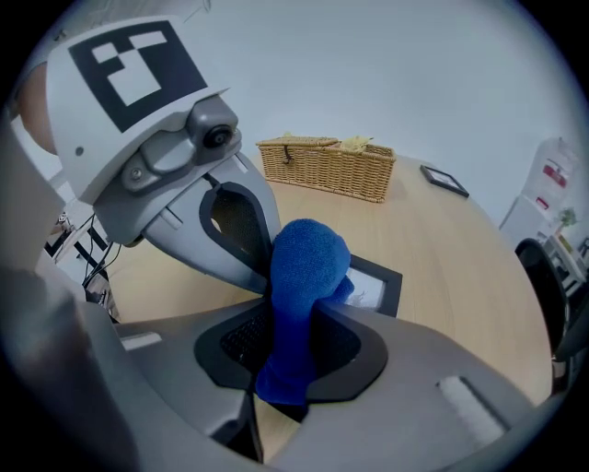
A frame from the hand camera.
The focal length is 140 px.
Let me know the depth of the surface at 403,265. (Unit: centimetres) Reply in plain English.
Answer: Depth: 14.0 cm.
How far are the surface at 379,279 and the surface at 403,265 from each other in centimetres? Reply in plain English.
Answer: Roughly 4.9 cm.
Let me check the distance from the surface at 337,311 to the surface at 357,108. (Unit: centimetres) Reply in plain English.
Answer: About 89.4 cm apart.
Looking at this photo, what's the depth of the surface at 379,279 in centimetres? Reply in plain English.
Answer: About 12.4 cm from the camera.
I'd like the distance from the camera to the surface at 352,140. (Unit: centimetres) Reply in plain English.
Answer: About 28.9 cm from the camera.
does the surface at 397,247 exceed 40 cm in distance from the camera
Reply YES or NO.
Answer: NO
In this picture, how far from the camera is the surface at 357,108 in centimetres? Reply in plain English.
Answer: About 54.7 cm.
